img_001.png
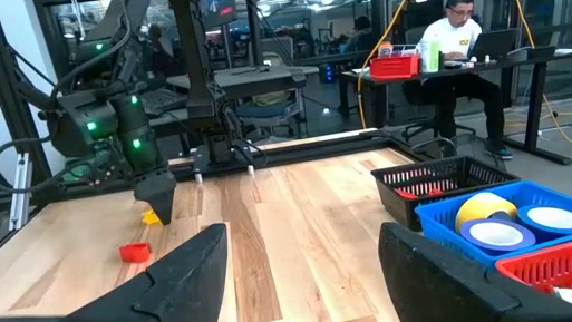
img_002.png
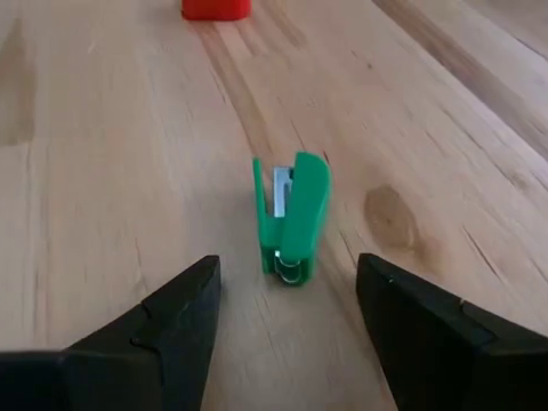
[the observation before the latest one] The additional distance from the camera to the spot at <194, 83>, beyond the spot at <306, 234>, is 0.184 m.
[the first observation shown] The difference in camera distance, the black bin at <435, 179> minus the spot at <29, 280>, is 0.101 m.
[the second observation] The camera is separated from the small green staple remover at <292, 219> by 0.104 m.
